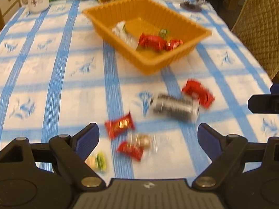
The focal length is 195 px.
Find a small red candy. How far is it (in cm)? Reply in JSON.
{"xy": [119, 124], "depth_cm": 30.5}
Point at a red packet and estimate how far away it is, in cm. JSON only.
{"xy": [197, 93], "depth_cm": 36.7}
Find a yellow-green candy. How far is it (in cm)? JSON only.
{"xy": [99, 161], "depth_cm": 26.4}
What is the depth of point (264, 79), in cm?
44.7
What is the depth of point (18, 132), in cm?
28.0
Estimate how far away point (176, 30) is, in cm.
51.6
